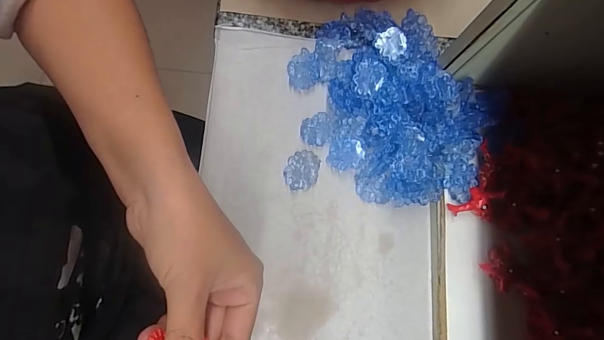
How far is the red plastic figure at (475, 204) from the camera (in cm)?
30.5
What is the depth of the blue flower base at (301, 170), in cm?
32.4
